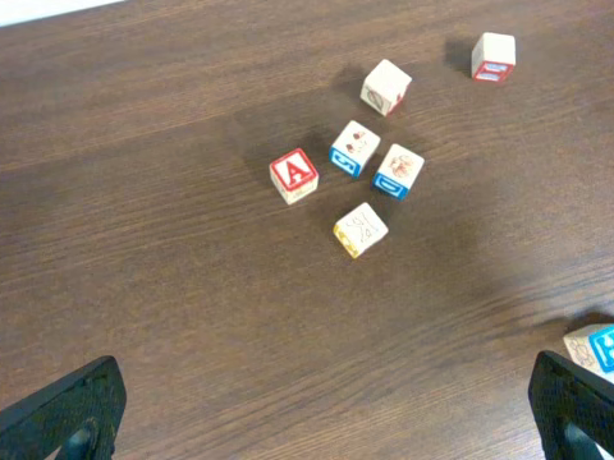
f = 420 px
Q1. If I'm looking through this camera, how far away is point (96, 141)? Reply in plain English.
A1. Seen from the camera, point (96, 141) lies at a depth of 378 millimetres.

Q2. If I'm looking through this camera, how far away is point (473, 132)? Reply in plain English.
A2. Seen from the camera, point (473, 132) lies at a depth of 391 millimetres.

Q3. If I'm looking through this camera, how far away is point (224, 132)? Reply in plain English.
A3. Seen from the camera, point (224, 132) lies at a depth of 384 millimetres.

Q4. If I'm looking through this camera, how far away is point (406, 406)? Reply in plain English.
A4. Seen from the camera, point (406, 406) lies at a depth of 322 millimetres.

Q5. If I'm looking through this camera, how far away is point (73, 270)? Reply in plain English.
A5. Seen from the camera, point (73, 270) lies at a depth of 346 millimetres.

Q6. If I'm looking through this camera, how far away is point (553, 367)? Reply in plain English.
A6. Seen from the camera, point (553, 367) lies at a depth of 84 millimetres.

